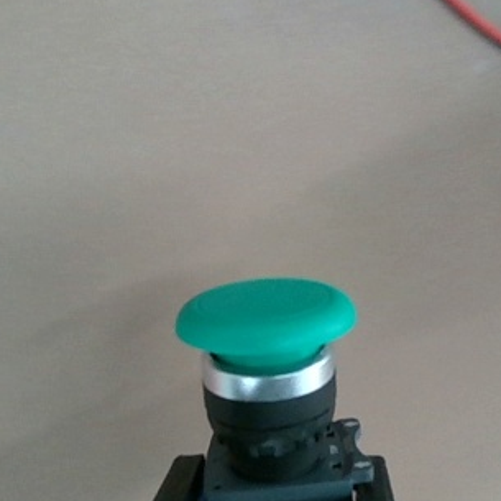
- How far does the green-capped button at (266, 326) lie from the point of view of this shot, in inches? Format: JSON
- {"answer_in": 5.2}
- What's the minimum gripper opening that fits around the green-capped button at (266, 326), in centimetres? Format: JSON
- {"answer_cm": 3.8}
